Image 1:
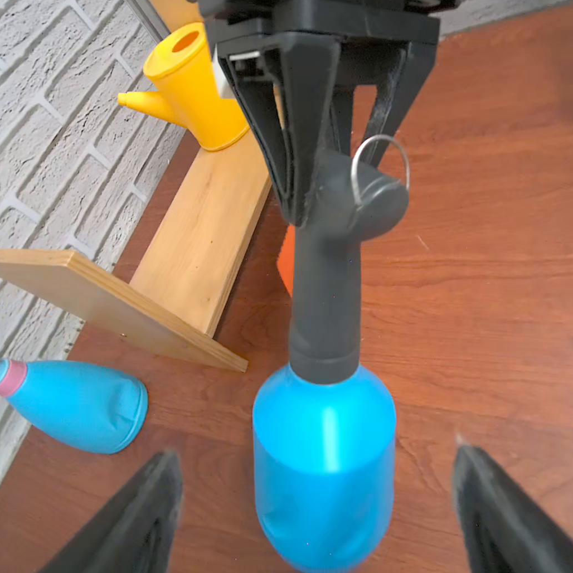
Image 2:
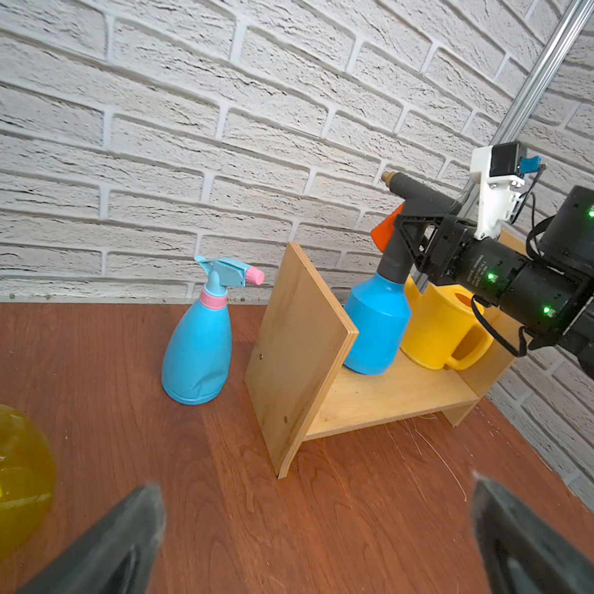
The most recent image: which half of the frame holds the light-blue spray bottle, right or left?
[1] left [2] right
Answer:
1
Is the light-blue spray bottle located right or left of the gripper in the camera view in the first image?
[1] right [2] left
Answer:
2
